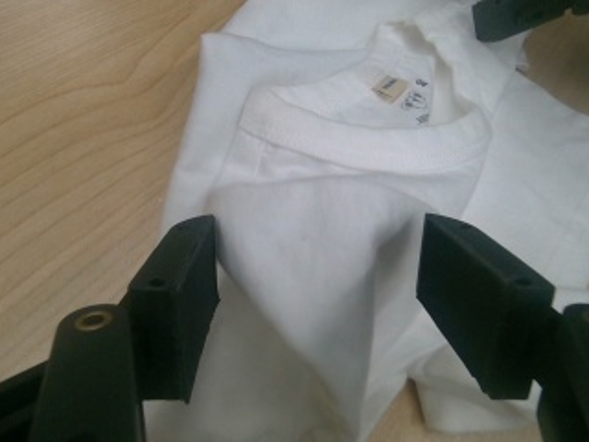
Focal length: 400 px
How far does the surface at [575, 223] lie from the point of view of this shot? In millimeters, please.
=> 199 millimeters
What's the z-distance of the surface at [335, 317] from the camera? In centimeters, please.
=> 9.6 centimeters
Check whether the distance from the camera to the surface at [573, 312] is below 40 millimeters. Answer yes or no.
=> no
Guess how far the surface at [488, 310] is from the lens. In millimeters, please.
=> 74 millimeters
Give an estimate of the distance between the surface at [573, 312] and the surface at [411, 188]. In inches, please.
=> 3.3 inches
